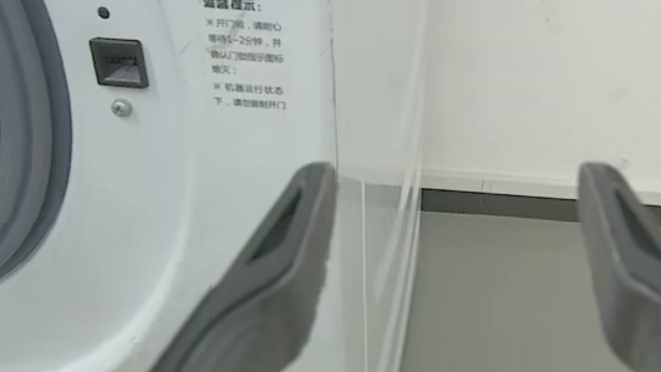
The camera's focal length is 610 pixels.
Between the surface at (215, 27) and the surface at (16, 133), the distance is 0.134 metres.
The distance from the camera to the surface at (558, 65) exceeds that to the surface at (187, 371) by 0.756 metres.
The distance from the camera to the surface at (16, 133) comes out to 0.327 metres.
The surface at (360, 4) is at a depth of 0.294 metres.
